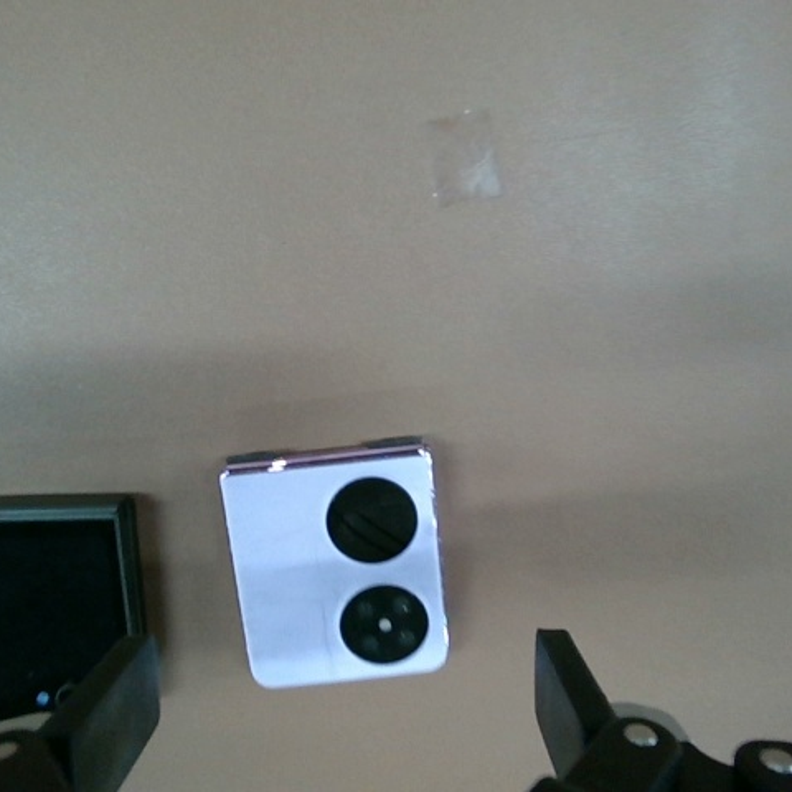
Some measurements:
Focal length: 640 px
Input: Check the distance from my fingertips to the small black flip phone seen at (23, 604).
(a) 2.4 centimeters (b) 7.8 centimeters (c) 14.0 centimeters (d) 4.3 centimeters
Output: c
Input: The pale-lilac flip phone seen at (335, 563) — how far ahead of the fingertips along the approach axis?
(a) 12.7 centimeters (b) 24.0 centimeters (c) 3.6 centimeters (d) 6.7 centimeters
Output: d
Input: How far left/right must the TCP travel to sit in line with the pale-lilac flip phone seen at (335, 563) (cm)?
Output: left by 0.9 centimeters
